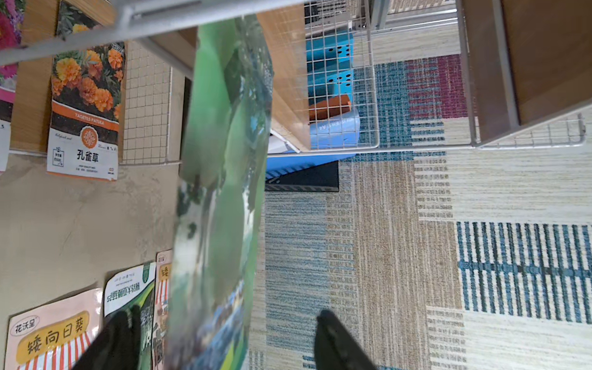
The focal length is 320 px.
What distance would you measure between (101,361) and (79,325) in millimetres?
358

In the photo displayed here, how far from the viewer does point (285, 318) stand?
809 millimetres

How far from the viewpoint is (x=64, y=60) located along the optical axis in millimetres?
291

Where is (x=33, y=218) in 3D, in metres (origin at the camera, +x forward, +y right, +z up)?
(0.278, -0.257, -0.033)

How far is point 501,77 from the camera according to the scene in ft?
0.89

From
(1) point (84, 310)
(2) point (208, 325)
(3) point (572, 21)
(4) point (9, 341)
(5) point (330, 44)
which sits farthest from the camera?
(5) point (330, 44)

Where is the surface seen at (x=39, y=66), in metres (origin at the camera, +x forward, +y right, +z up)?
(0.263, -0.250, 0.107)

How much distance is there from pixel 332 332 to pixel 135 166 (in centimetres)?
42.9

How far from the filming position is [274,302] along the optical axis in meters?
0.81

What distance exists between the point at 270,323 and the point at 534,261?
536 millimetres

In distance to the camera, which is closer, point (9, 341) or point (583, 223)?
point (9, 341)

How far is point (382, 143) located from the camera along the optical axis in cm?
78.9

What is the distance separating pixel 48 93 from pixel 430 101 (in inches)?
29.08

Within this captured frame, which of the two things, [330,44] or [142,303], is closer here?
[142,303]

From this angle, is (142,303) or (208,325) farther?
(142,303)

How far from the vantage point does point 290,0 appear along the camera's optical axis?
6.9 cm

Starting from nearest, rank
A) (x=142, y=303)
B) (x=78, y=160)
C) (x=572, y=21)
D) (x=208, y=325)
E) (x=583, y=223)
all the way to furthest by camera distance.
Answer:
(x=208, y=325)
(x=572, y=21)
(x=78, y=160)
(x=142, y=303)
(x=583, y=223)

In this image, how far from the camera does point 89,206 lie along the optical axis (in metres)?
0.35

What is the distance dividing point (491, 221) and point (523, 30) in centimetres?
57.8

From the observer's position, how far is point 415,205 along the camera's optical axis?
0.77 metres

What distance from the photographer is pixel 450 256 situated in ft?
2.49

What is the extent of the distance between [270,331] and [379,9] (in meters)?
0.71

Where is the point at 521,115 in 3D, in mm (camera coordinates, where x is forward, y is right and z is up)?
(255, 149, 47)
